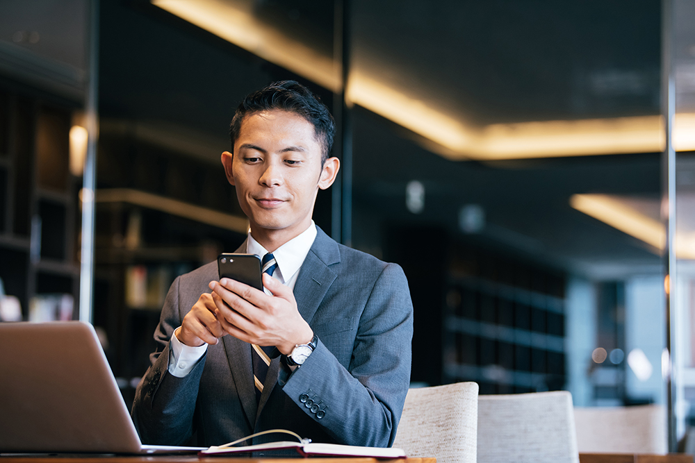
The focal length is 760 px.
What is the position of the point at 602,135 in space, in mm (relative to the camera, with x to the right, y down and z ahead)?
(1882, -714, 5617)

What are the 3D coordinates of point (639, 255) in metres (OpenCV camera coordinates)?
(2.56, 0.21, 6.67)

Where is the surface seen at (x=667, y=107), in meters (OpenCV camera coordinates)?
(1.57, -0.61, 3.74)

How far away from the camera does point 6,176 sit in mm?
4984

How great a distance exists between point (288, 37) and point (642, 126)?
2874 millimetres

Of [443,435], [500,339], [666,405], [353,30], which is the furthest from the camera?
[500,339]

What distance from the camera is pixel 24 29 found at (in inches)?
187

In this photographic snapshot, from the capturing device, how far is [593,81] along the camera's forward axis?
198 inches

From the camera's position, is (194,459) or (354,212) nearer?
(194,459)

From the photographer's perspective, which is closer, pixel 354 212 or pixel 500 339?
pixel 354 212

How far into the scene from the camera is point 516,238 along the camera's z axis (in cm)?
816

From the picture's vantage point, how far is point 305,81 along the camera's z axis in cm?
381

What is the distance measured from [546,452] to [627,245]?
5000mm

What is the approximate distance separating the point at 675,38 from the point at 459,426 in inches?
128

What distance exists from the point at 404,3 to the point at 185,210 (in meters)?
1.91

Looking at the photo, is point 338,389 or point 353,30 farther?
point 353,30

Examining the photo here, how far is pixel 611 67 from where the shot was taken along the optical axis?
15.9 feet

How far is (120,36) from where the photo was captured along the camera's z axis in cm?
422

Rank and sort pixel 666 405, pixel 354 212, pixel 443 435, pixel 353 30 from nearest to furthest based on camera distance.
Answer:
pixel 443 435 → pixel 666 405 → pixel 353 30 → pixel 354 212

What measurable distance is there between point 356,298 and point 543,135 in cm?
478

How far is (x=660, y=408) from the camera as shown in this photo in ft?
10.4

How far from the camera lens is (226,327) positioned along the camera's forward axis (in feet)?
3.76

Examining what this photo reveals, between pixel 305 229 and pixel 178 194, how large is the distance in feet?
11.6
